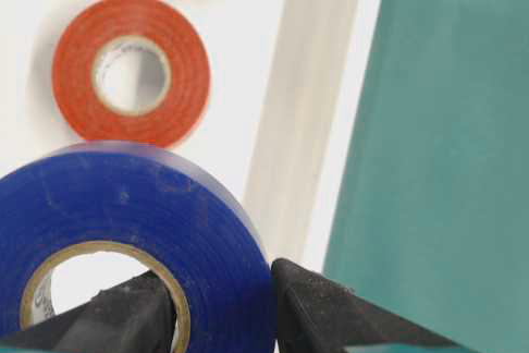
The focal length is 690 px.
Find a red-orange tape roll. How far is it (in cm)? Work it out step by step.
Pixel: (112, 27)
Edges: (53, 73), (209, 73)
Size in the image = 209 - 53 = 156 px
True size ≈ 7.4 cm
Distance from the camera = focal length × true size / size in the image = 690 × 7.4 / 156 = 32.7 cm
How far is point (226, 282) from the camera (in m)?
0.136
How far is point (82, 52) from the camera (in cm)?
32.7
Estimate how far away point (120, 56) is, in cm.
34.3
